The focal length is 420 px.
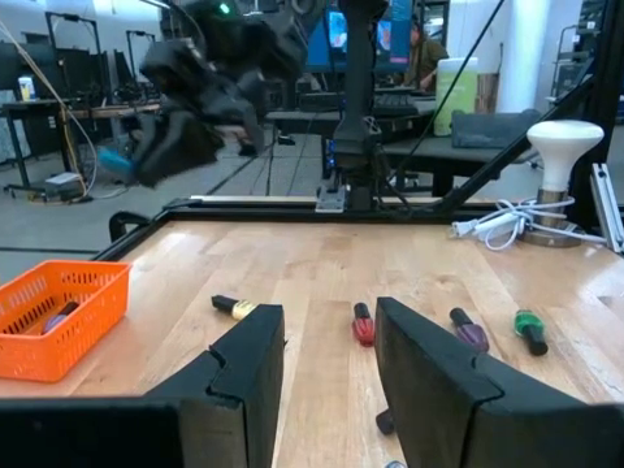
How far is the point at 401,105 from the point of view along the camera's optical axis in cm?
117.4

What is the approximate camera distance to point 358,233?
2.338 feet

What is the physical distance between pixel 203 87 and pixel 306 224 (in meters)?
0.387

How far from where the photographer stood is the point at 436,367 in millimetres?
72

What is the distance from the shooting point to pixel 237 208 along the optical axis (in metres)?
0.804

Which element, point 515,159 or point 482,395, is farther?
point 515,159

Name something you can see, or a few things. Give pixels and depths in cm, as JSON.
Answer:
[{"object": "orange bin", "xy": [38, 319], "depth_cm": 44.7}]

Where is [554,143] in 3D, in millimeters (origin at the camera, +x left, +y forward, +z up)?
(-345, 618, 129)

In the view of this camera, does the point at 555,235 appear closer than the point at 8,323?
No

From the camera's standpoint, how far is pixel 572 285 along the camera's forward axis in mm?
530

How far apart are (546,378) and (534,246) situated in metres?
0.327

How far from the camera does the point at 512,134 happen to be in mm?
1061

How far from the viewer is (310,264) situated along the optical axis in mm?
595

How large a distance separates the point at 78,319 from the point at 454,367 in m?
0.384

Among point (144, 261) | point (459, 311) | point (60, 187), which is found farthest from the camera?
point (60, 187)

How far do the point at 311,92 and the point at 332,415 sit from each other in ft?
3.674

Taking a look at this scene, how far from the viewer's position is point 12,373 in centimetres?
35.3

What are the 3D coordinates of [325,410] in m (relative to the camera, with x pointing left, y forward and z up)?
(-0.010, 0.333, -0.140)
